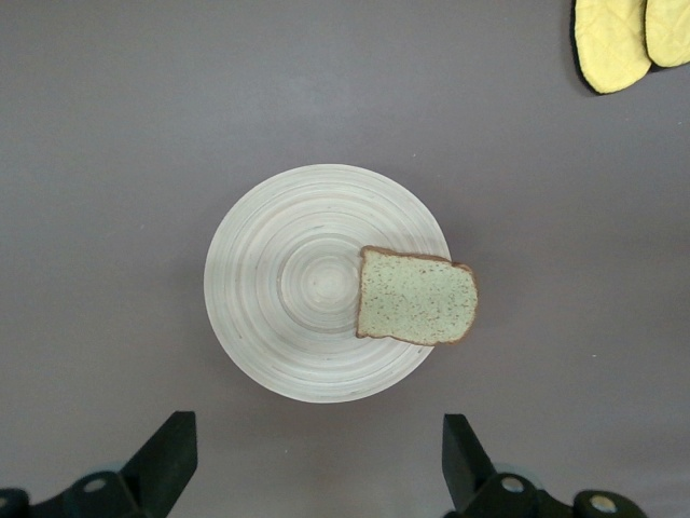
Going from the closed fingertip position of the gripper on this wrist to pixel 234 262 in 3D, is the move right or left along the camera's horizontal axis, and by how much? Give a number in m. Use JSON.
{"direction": "left", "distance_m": 0.126}

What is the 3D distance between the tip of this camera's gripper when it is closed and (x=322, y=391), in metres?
0.392

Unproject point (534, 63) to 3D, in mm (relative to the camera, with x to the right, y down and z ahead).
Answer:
(222, -239, 495)

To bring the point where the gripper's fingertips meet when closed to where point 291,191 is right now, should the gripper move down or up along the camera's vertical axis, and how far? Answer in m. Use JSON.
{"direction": "up", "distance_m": 0.145}

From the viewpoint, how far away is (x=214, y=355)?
0.551 m

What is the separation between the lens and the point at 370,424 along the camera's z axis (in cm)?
59.0

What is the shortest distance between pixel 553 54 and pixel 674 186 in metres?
0.234

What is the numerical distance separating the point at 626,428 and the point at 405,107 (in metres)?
0.569

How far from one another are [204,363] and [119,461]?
0.186 metres

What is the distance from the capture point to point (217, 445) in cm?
57.8

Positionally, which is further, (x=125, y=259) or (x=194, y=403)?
(x=194, y=403)

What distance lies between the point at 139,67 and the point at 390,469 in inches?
24.28

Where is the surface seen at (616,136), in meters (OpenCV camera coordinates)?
(0.335, -0.159, 0.518)

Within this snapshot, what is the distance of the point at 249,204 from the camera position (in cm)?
47.6

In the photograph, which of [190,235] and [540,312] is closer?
[190,235]

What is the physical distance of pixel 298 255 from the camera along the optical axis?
0.519m

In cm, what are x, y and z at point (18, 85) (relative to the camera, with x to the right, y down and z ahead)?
(-36.6, -19.7, 46.1)

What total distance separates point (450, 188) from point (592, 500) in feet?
1.502

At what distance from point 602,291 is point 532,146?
0.222m

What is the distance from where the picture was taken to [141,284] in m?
0.521

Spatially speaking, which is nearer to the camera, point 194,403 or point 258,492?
point 194,403

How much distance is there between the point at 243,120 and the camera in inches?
19.20

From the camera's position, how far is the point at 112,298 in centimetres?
52.2

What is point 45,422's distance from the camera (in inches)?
21.66

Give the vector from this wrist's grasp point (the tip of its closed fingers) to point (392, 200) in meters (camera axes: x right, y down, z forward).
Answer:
(0.062, -0.136, 0.325)
